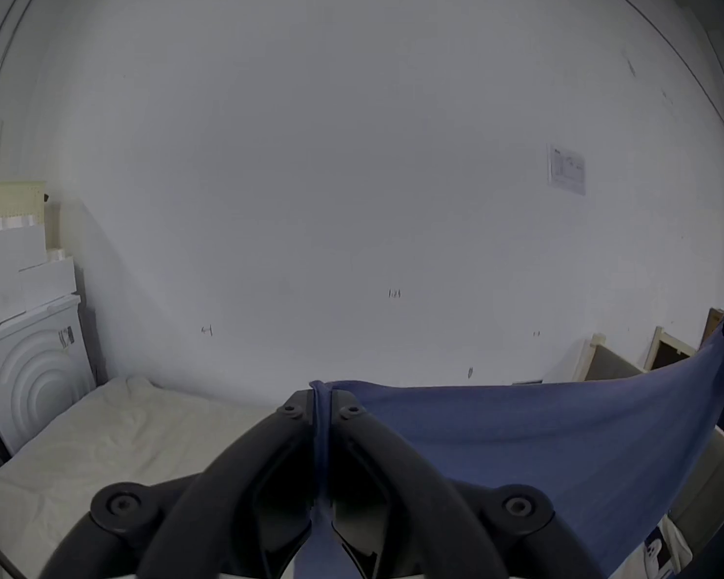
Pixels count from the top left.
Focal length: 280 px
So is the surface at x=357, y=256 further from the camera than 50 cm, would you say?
yep
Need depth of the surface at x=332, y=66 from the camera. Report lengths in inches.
27.0 in
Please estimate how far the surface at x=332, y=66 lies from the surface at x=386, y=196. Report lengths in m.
0.468 m
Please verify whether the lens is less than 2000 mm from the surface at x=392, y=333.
yep
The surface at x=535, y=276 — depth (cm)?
90.1 cm
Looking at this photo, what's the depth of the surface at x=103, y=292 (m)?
0.817 m
